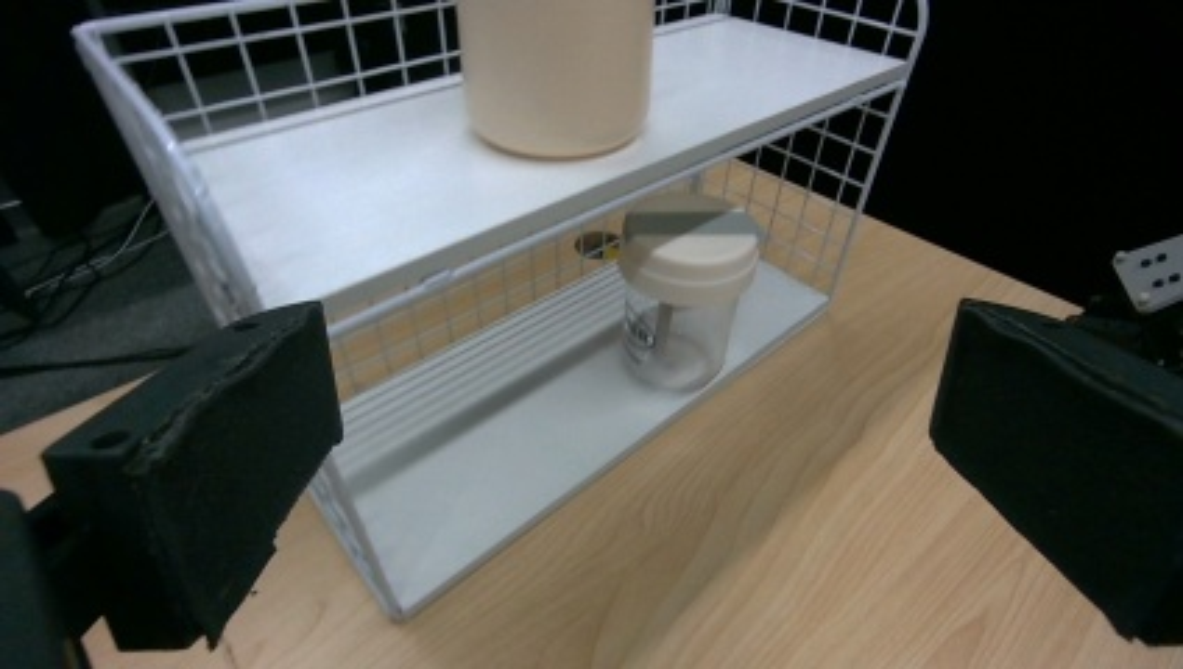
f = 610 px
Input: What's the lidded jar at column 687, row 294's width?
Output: 6.6 cm
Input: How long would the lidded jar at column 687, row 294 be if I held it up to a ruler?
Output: 12.5 cm
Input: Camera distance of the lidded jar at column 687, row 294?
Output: 33.9 cm
